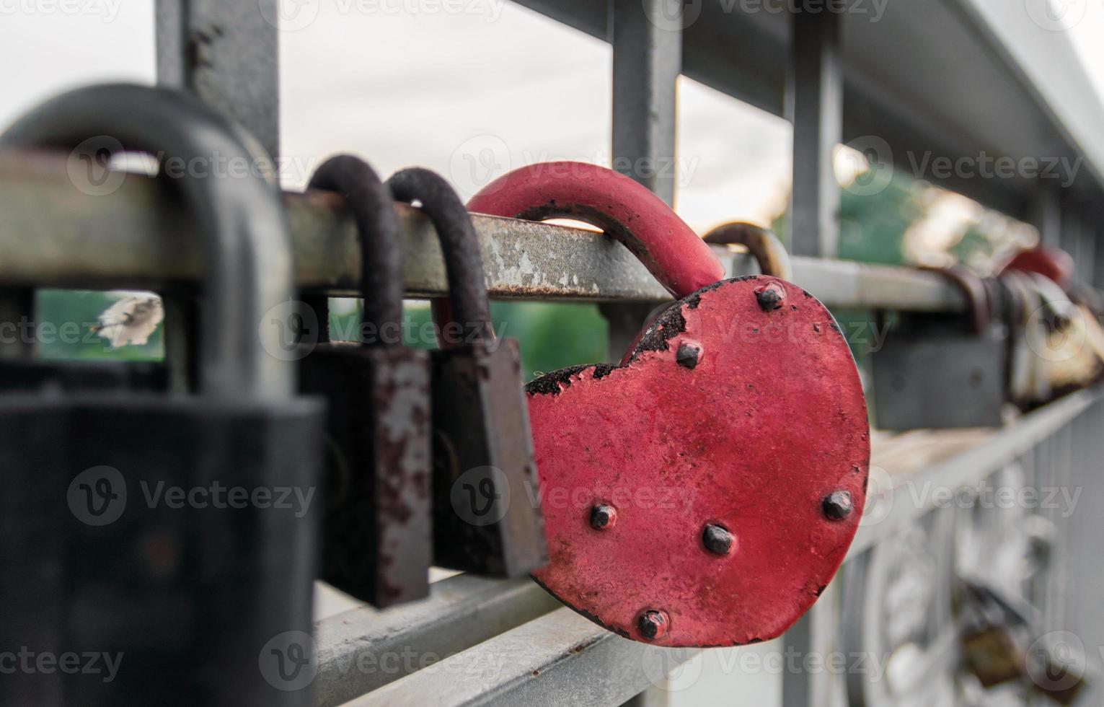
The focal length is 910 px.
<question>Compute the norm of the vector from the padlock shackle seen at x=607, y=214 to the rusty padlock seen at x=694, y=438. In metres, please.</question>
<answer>About 0.062 metres.</answer>
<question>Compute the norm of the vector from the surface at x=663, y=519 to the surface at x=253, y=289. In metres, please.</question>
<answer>About 0.117 metres.</answer>
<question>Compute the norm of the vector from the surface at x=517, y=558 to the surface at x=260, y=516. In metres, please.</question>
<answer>About 0.046 metres.</answer>
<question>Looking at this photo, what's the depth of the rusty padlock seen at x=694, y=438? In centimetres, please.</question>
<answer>About 21.2 centimetres.</answer>
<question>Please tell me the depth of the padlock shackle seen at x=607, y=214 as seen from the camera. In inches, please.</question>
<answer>About 9.2 inches.</answer>
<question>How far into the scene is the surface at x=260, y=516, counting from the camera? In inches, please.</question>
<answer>About 4.9 inches.</answer>
